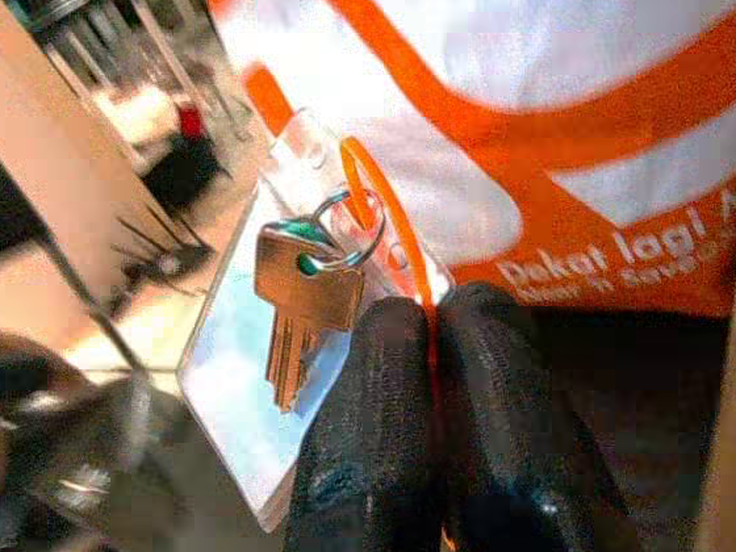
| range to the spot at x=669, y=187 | 24 cm |
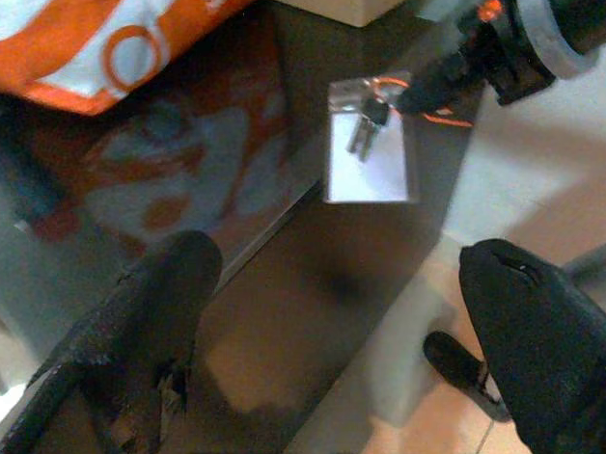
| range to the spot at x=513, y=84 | 23 cm |
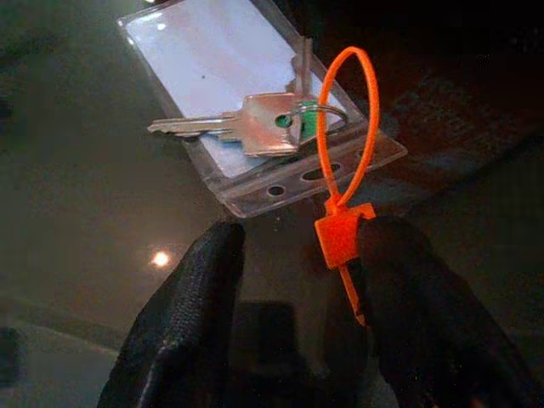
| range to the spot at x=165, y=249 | 12 cm |
